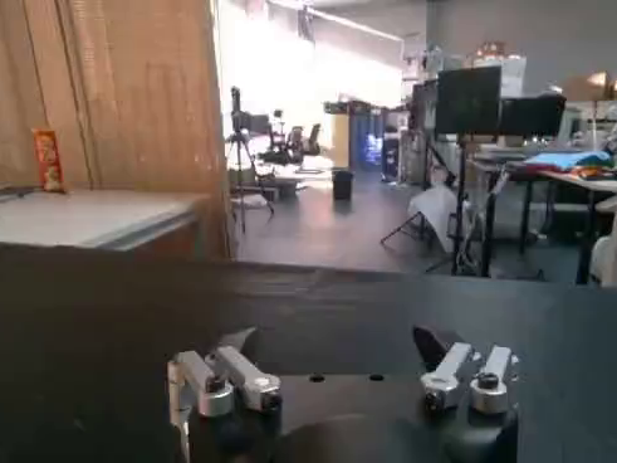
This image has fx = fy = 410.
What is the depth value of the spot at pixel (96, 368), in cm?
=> 39.7 centimeters
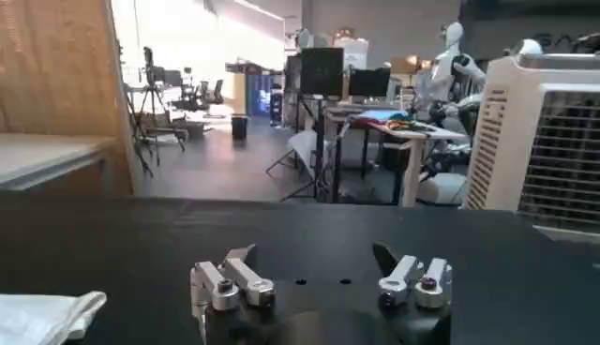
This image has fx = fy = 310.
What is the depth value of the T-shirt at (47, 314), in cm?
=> 30.4 centimeters
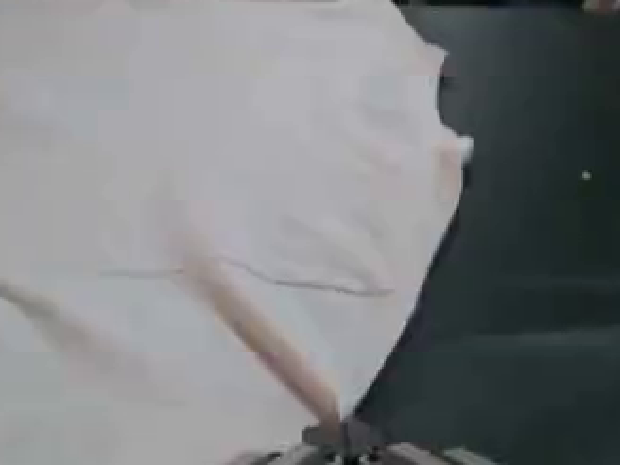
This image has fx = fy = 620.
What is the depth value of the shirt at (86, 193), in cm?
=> 36.0 centimeters
